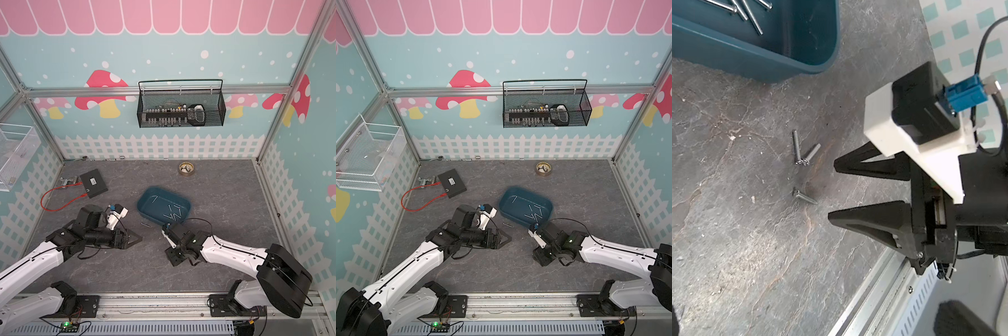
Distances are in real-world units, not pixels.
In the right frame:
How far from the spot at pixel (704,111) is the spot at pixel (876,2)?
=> The 3D distance between the spot at pixel (876,2) and the spot at pixel (704,111) comes to 14.0 inches.
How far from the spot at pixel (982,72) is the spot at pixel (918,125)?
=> The 3D distance between the spot at pixel (918,125) and the spot at pixel (982,72) comes to 23.0 inches.
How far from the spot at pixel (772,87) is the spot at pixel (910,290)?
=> The 3D distance between the spot at pixel (910,290) and the spot at pixel (772,87) comes to 12.9 inches.
